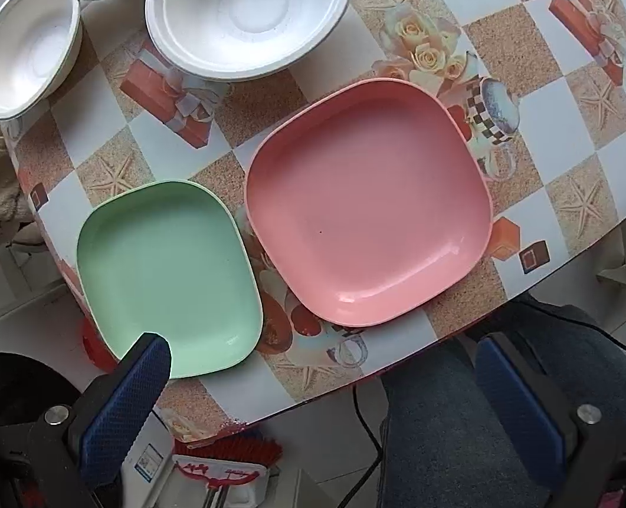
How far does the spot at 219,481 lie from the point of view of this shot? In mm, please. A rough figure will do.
Depth: 766 mm.
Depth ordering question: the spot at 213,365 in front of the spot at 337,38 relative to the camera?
no
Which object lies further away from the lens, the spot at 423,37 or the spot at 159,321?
I think the spot at 159,321.
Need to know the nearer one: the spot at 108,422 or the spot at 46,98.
The spot at 108,422, by the look of it.
